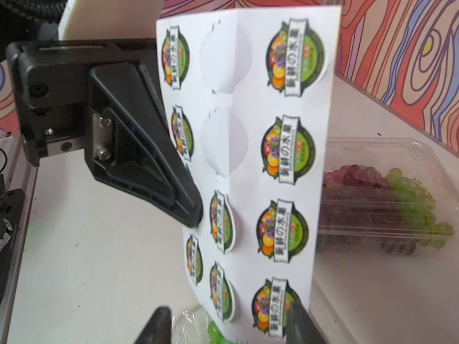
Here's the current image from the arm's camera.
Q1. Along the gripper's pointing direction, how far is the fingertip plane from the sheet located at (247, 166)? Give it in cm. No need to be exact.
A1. About 3 centimetres.

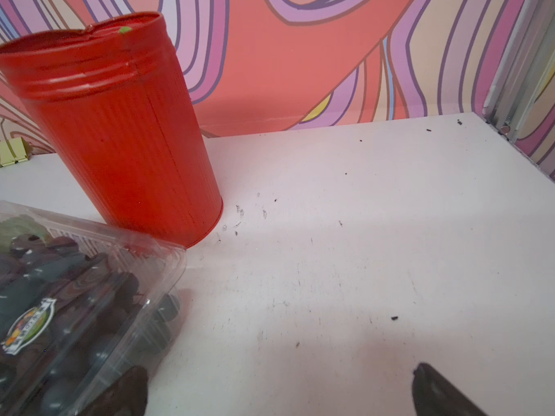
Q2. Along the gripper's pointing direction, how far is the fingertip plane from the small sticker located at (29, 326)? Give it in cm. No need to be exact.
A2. About 3 centimetres.

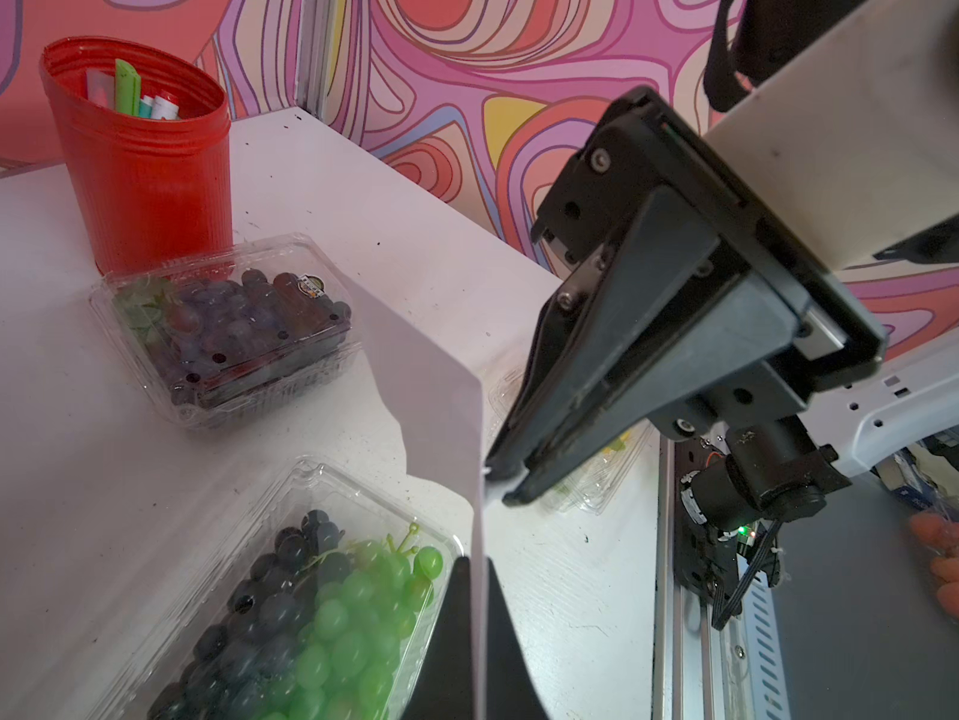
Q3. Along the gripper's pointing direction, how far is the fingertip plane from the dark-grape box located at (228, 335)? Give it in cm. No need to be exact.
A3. About 20 centimetres.

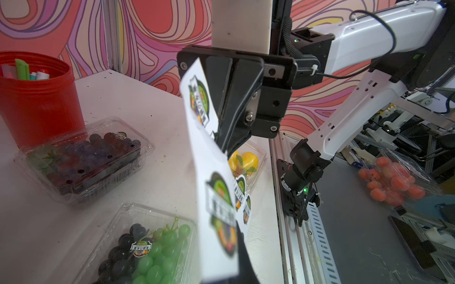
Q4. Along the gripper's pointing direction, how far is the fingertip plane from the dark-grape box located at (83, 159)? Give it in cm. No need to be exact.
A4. About 17 centimetres.

